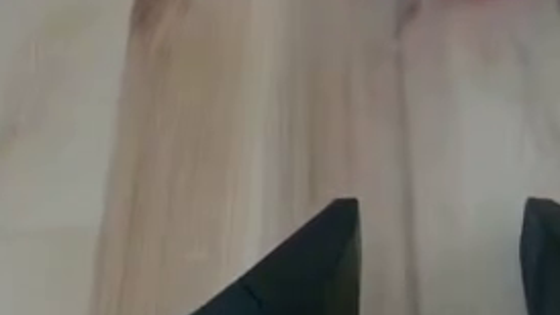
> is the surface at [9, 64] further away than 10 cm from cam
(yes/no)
yes
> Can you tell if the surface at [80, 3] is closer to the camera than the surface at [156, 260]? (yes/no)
no
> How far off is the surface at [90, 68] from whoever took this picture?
about 18.9 cm
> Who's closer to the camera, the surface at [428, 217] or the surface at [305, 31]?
the surface at [428, 217]
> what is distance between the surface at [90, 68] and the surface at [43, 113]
about 1.8 cm
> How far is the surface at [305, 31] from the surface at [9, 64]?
about 10.2 cm
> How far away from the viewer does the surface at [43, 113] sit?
about 19.3 cm
